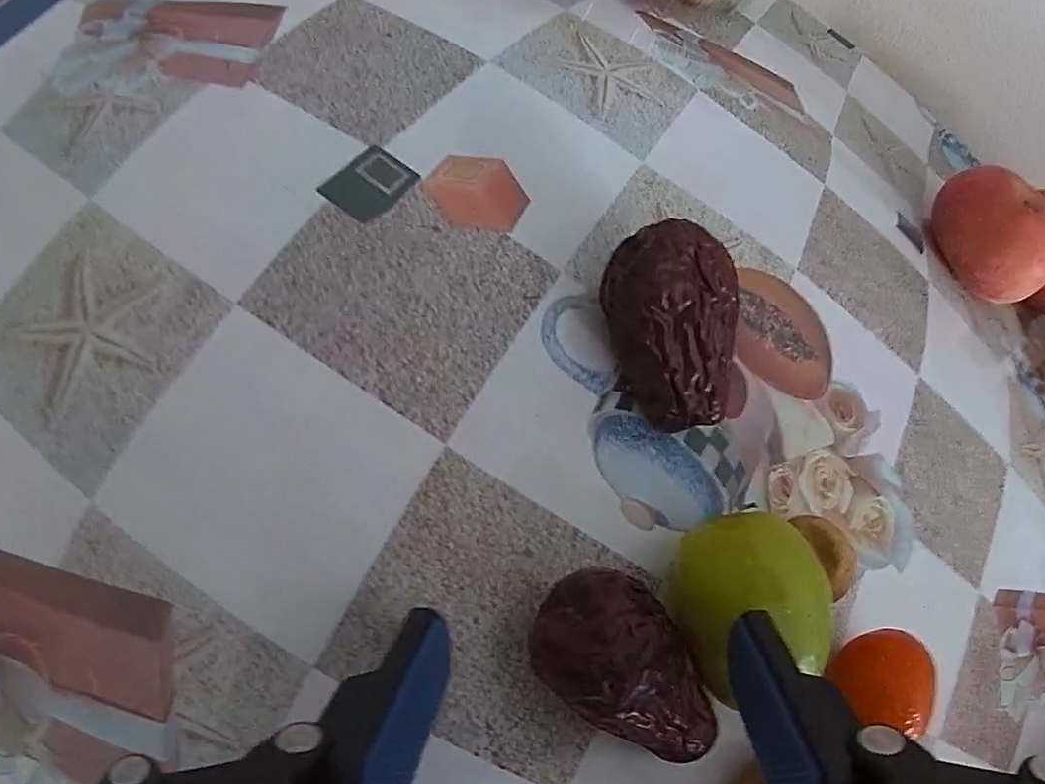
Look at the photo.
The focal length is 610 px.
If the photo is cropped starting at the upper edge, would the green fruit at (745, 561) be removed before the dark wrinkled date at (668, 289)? no
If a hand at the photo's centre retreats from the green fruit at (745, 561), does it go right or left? left
